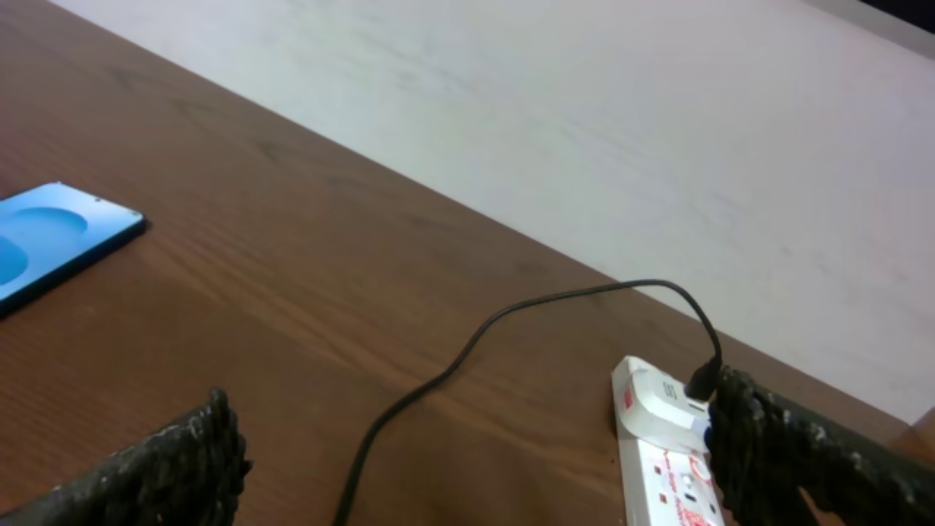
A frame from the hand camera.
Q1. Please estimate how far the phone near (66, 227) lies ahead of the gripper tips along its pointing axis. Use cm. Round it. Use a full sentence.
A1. The forward distance from the fingertips along the tool axis to the phone near (66, 227) is 22cm.

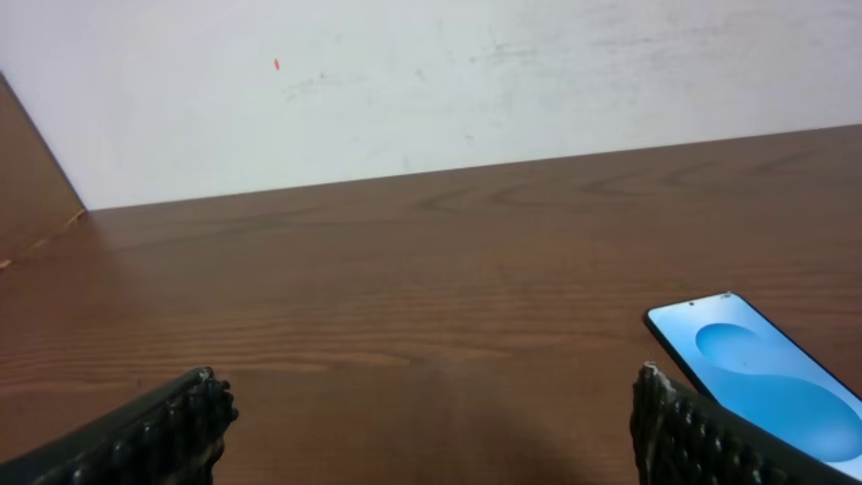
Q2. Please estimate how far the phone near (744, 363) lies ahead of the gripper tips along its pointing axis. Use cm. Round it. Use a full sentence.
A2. The forward distance from the fingertips along the tool axis to the phone near (744, 363) is 14cm.

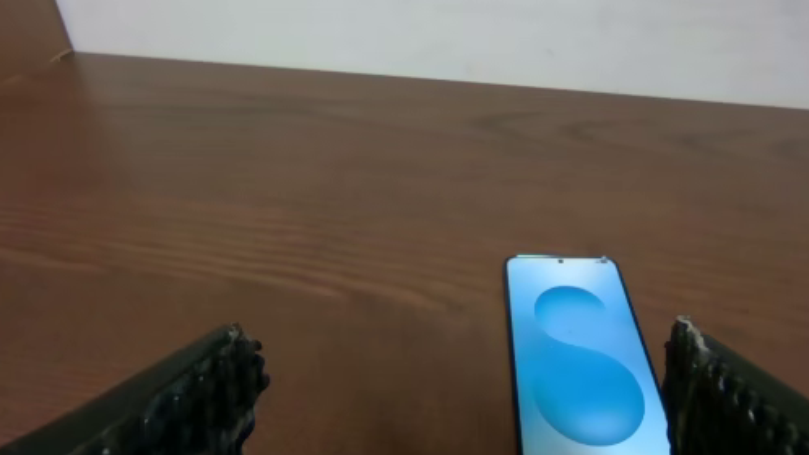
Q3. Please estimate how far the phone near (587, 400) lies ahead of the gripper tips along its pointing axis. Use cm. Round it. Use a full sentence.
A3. The forward distance from the fingertips along the tool axis to the phone near (587, 400) is 12cm.

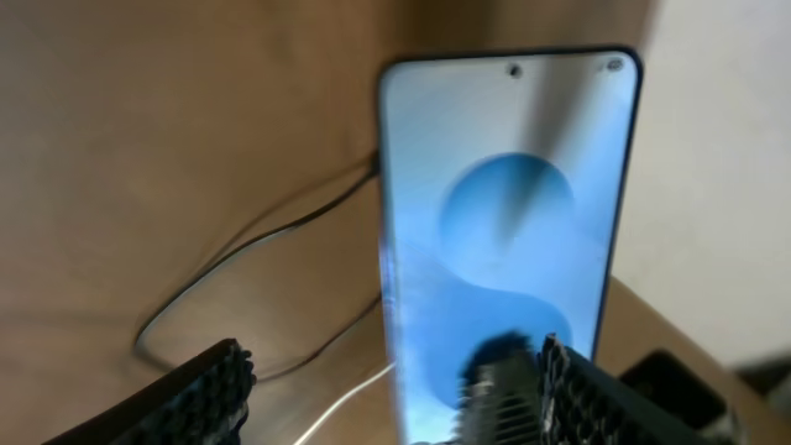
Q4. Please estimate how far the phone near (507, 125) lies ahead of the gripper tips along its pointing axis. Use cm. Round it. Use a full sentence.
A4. The forward distance from the fingertips along the tool axis to the phone near (507, 125) is 4cm.

